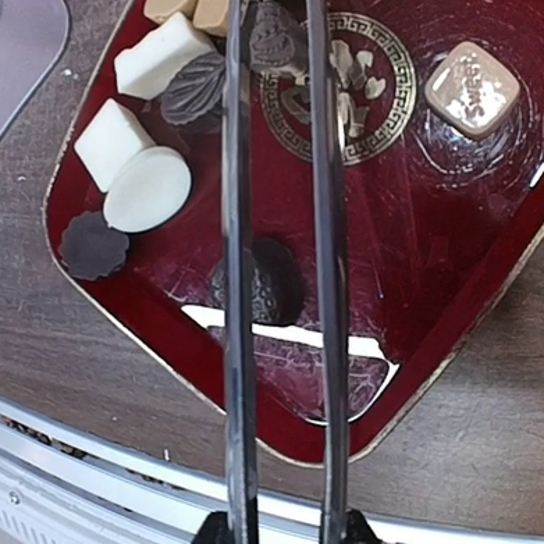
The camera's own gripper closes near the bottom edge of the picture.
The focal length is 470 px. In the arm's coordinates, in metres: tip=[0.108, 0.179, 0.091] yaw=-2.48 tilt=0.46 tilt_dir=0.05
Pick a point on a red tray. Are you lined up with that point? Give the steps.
Red tray: at (448, 210)
Where the gripper would land: (368, 395)
Error right in the picture ~ 0.026 m
Error up in the picture ~ 0.066 m
Picture right, in the arm's axes = (cos(yaw), sin(yaw)) = (cos(-2.48), sin(-2.48)) = (-0.789, -0.614)
Picture up, in the arm's axes = (-sin(yaw), cos(yaw)) = (0.614, -0.789)
Move = error right * picture right + error up * picture up = 0.026 * (-0.789, -0.614) + 0.066 * (0.614, -0.789) = (0.020, -0.068) m
New position = tip + move = (0.108, 0.179) + (0.020, -0.068) = (0.128, 0.111) m
Distance to move = sqrt(0.020**2 + (-0.068)**2) = 0.071 m
Lined up (within 0.02 m)? 0.071 >= 0.02, so no
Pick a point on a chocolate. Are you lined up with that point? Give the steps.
Chocolate: at (93, 249)
Where the gripper would land: (368, 395)
Error right in the picture ~ -0.104 m
Error up in the picture ~ 0.053 m
Picture right, in the arm's axes = (cos(yaw), sin(yaw)) = (cos(-2.48), sin(-2.48)) = (-0.789, -0.614)
Picture up, in the arm's axes = (-sin(yaw), cos(yaw)) = (0.614, -0.789)
Move = error right * picture right + error up * picture up = -0.104 * (-0.789, -0.614) + 0.053 * (0.614, -0.789) = (0.115, 0.022) m
New position = tip + move = (0.108, 0.179) + (0.115, 0.022) = (0.223, 0.201) m
Distance to move = sqrt(0.115**2 + 0.022**2) = 0.117 m
Lined up (within 0.02 m)? 0.117 >= 0.02, so no
